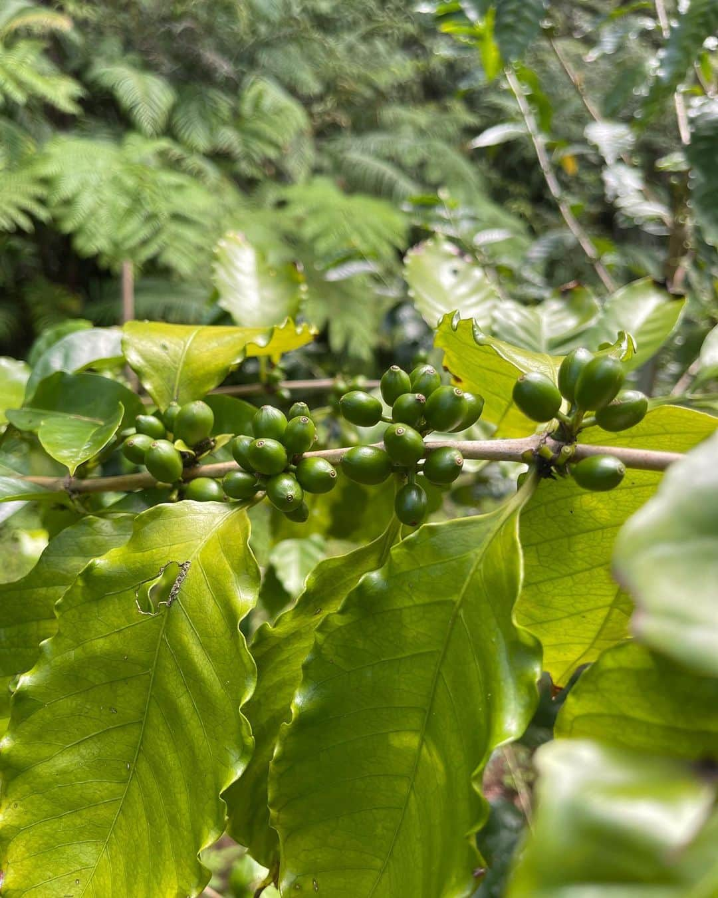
The large glossy leaf @ (x=284, y=684) has a depth from the camera of 0.25m.
The distance from point (x=566, y=426) to the yellow-green leaf @ (x=199, y=354) is 0.14m.
Comparing the yellow-green leaf @ (x=199, y=354) with the cluster of coffee cherries @ (x=409, y=435), the nearer to the camera is the cluster of coffee cherries.
The camera is separated from point (x=456, y=563) by 0.22m.
The actual distance between the green coffee cherry @ (x=572, y=372) and the large glossy leaf @ (x=284, y=684) is close to 0.12m.
The depth at the green coffee cherry @ (x=572, y=372) is 0.23m.
Looking through the camera, the thin twig @ (x=336, y=456) is about 0.26m away.
The z-distance from the camera to point (x=566, y=426) is 0.24m.
